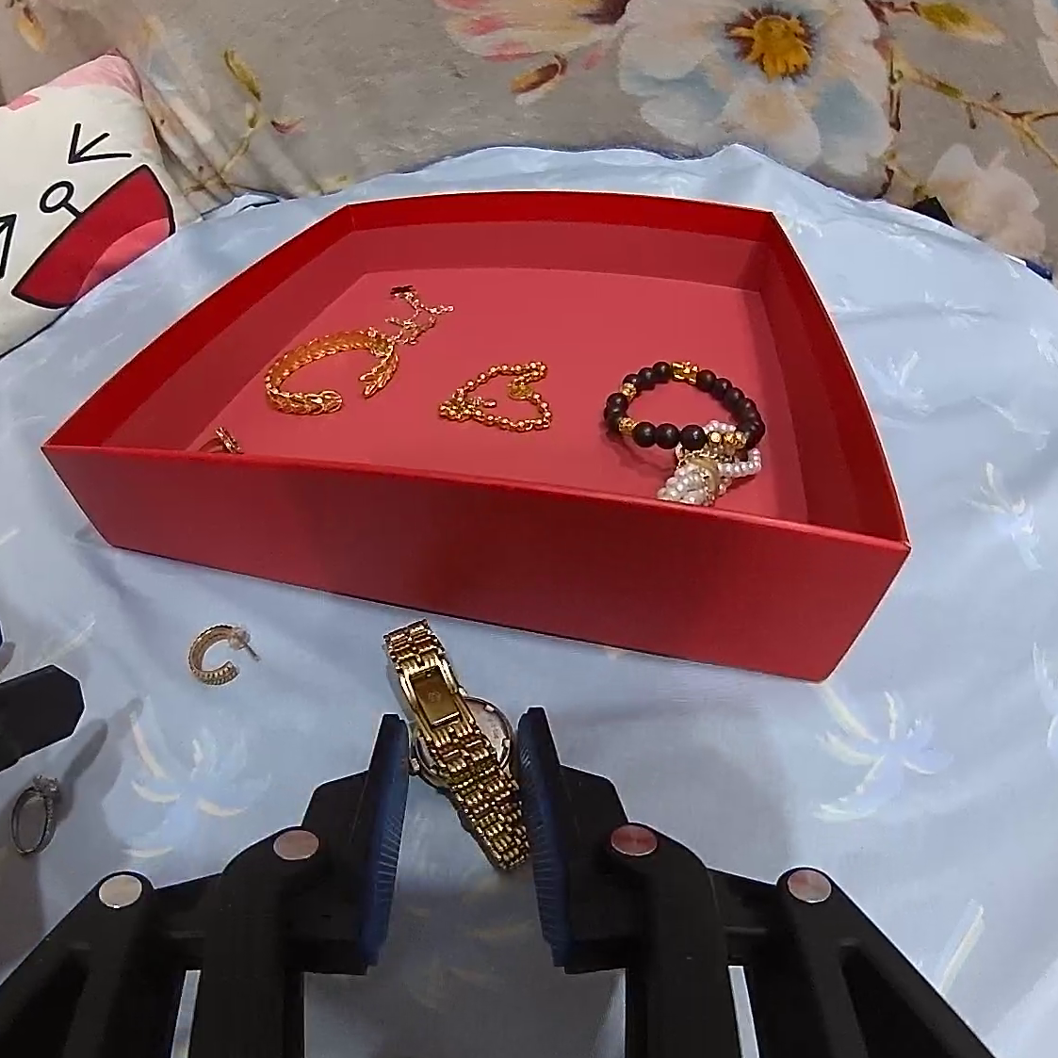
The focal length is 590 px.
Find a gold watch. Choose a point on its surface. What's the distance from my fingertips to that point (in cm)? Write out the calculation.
Where the fingertips would meet: pixel (468, 751), depth ≈ 12.9 cm
Gold watch: pixel (455, 739), depth ≈ 12.3 cm
Forward = object depth - fingertip depth = 12.3 - 12.9 = -0.6 cm
Right of the fingertips ≈ -0.3 cm
Down from the fingertips ≈ -0.4 cm
Straight-line distance = sqrt(forward^2 + right^2 + down^2) = sqrt((-0.6)^2 + (-0.3)^2 + (-0.4)^2) = 0.8 cm
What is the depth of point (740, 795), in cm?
11.2
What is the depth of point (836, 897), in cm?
5.9
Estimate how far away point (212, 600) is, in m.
0.17
